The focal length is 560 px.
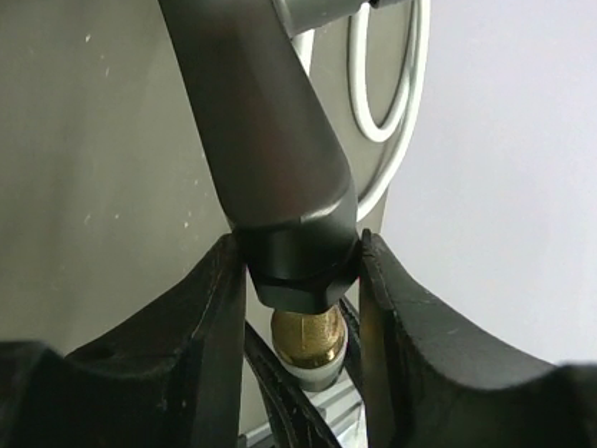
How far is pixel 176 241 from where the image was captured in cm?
28.1

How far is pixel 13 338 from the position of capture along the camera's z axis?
0.642 feet

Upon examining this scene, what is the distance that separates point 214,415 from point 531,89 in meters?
0.74

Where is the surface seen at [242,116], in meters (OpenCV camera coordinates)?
(-0.012, -0.024, 0.122)

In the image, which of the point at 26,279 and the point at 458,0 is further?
the point at 458,0

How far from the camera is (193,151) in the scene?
0.28 m

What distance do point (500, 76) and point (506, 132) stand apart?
7.9 cm

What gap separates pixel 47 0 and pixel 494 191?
25.46 inches

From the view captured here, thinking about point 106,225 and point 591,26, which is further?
point 591,26

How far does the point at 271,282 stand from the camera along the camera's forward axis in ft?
0.45

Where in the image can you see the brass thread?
(308, 337)

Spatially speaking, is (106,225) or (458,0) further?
(458,0)

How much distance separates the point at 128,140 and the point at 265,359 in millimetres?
112

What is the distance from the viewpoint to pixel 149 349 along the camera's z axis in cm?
7.9

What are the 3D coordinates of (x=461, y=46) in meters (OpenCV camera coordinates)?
(0.229, -0.249, 0.764)

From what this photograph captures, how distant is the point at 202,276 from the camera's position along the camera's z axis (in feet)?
0.37

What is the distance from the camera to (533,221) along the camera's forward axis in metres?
0.71

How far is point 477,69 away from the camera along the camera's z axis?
753 millimetres
